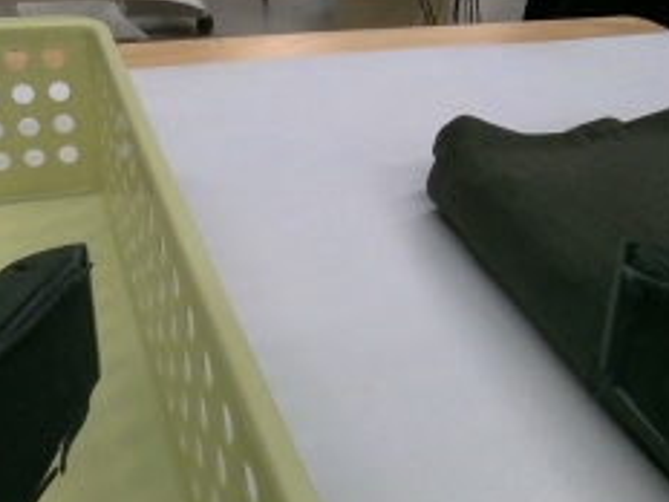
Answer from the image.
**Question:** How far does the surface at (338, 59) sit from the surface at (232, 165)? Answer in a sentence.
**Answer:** The estimated distance from the surface at (338, 59) to the surface at (232, 165) is 17.4 cm.

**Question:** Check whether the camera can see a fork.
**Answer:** no

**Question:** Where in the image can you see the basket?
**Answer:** (162, 266)

